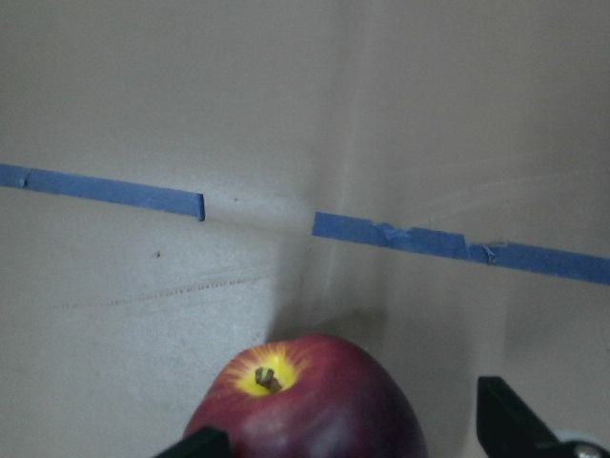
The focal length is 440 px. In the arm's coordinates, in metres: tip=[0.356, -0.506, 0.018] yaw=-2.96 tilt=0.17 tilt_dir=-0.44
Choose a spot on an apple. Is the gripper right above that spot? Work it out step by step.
Apple: pixel (308, 396)
Where the gripper would land: (340, 389)
Offset right in the image ≈ -0.006 m
Offset up in the image ≈ 0.009 m
Image right, in the arm's axes = (cos(yaw), sin(yaw)) = (cos(-2.96), sin(-2.96)) = (-0.984, -0.181)
Image up, in the arm's axes = (-sin(yaw), cos(yaw)) = (0.181, -0.984)
Move = offset right · image right + offset up · image up = -0.006 · (-0.984, -0.181) + 0.009 · (0.181, -0.984) = (0.008, -0.008) m
Goal = tip + move = (0.356, -0.506) + (0.008, -0.008) = (0.364, -0.514) m
Length of the move = √(0.008² + (-0.008)²) = 0.011 m
Lined up (within 0.02 m)? 0.011 < 0.02, so yes
